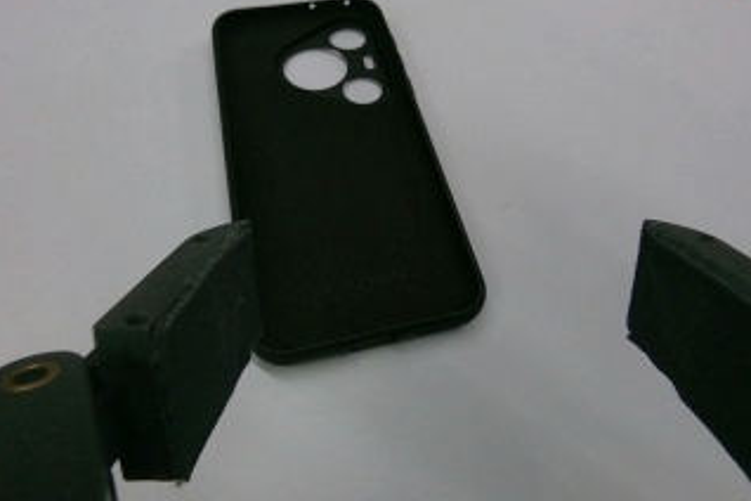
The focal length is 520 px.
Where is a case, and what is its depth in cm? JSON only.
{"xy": [369, 277], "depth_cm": 17.7}
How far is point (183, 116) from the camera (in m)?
0.215
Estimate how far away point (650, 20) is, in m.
0.274
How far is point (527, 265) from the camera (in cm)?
18.6
